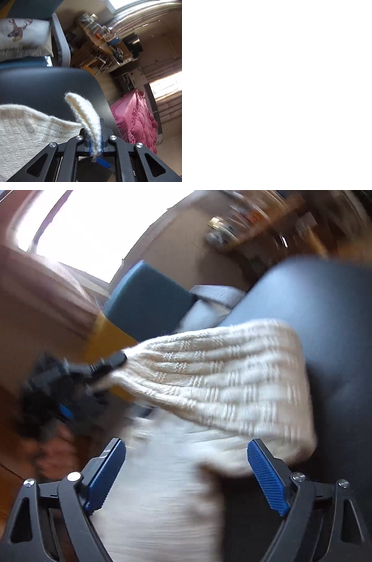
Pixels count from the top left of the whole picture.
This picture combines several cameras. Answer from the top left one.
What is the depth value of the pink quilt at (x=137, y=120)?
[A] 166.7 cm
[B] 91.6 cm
B
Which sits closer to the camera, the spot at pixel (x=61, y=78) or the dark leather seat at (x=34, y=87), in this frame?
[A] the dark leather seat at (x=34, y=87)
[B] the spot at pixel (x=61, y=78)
A
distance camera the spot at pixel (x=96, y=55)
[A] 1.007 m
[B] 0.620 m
A
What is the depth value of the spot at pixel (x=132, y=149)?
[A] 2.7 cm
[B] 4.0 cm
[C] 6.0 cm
C
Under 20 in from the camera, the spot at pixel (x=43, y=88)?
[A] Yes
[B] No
A
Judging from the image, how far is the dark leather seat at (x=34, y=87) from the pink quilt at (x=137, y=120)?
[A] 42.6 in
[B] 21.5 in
A
